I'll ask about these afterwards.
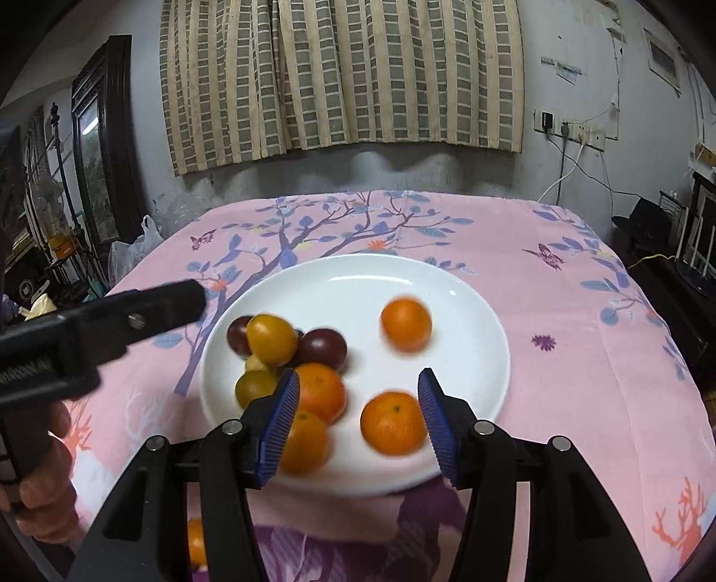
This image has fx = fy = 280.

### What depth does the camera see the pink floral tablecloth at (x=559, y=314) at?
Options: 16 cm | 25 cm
25 cm

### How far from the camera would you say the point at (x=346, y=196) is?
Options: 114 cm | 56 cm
56 cm

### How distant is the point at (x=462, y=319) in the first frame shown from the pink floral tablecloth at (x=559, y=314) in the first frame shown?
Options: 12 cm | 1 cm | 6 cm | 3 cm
12 cm

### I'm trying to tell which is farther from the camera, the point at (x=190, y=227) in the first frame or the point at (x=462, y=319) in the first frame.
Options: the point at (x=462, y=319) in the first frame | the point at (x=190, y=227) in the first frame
the point at (x=190, y=227) in the first frame

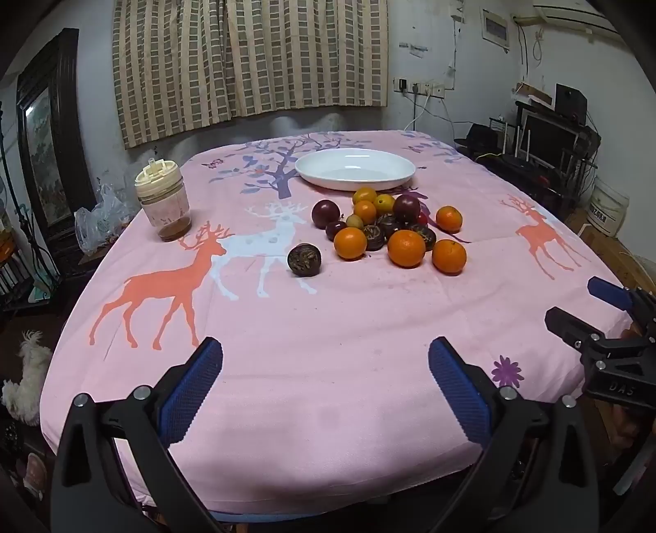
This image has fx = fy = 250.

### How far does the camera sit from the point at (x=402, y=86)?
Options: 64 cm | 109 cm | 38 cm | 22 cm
109 cm

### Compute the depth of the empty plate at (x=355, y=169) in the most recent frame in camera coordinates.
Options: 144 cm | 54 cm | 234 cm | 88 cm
54 cm

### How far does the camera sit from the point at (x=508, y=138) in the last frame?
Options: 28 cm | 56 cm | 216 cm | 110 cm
110 cm

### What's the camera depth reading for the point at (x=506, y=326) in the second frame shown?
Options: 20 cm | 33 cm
20 cm

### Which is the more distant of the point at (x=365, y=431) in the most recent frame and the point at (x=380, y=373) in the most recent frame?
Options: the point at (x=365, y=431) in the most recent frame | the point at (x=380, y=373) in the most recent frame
the point at (x=380, y=373) in the most recent frame

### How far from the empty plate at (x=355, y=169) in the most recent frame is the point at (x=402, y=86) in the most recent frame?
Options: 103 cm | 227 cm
103 cm

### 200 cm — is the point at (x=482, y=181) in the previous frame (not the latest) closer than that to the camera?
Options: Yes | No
Yes

